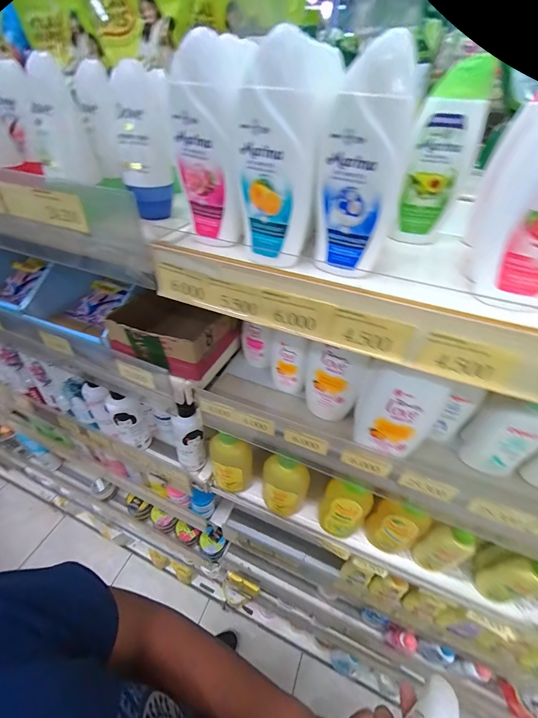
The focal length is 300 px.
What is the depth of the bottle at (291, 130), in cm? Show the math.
Edges: (303, 32), (253, 255)
Physical size ≈ 15.3 cm
Size in the image = sqrt((303 - 253)^2 + (255 - 32)^2) = 229 px
Depth = focal length * physical size / size in the image = 300 * 15.3 / 229 = 20.0 cm
